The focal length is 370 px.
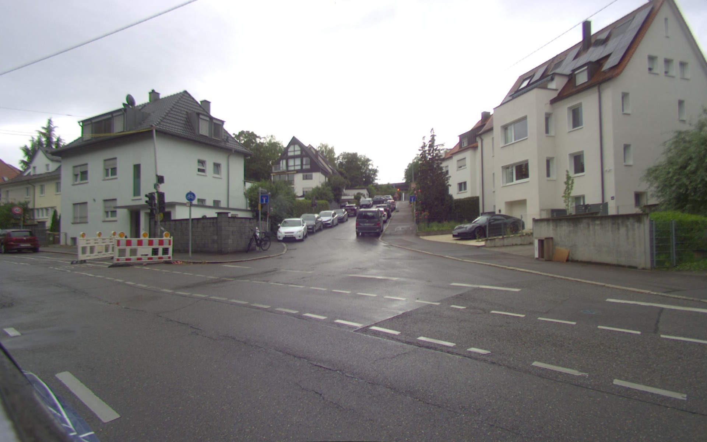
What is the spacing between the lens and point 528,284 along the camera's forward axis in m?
8.25

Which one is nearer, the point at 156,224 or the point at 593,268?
the point at 593,268

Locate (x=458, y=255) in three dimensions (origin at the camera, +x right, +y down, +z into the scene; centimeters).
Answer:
(468, 144, 1546)

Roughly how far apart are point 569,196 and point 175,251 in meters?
22.5

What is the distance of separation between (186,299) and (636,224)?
84.1ft

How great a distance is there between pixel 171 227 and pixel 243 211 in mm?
7247

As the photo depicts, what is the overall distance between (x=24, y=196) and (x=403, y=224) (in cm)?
4688

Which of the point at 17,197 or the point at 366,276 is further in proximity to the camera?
the point at 17,197

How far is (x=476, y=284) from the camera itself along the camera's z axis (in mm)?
8468

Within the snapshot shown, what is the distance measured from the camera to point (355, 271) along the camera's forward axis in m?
11.3

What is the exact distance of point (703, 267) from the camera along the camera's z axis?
9983 millimetres

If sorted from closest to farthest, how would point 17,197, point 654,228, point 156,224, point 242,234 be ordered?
point 654,228 → point 242,234 → point 156,224 → point 17,197

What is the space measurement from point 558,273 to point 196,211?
20.3 m

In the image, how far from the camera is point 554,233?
13238 mm

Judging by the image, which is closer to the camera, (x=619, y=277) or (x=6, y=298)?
(x=6, y=298)

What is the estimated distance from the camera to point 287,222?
25.9m

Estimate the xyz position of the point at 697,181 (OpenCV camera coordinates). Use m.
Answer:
(10.96, -1.17, 11.51)

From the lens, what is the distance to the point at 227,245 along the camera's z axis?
17.5 metres

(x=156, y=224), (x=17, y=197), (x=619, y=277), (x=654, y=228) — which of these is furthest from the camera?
(x=17, y=197)

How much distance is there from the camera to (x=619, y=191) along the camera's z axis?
69.7 feet

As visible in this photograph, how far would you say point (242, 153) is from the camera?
1200 inches

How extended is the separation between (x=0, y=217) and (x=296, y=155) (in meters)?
42.5

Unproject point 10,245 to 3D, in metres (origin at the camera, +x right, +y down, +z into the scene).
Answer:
(-20.22, 1.51, 21.98)
